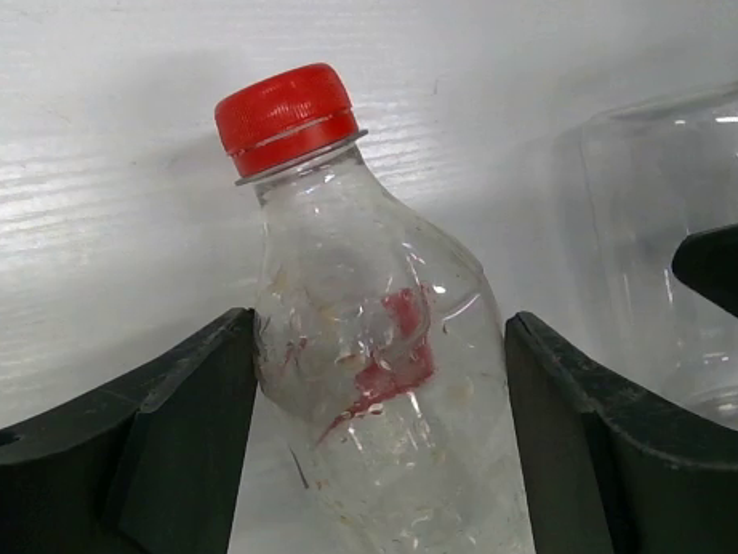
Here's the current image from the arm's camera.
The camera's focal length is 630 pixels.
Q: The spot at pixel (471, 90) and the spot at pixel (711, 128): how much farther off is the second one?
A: 1.4 inches.
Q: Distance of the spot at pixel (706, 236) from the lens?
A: 6.5 inches.
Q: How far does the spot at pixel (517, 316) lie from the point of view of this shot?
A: 5.5 inches.
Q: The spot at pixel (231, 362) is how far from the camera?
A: 5.1 inches.
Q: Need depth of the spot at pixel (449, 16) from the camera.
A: 8.1 inches.
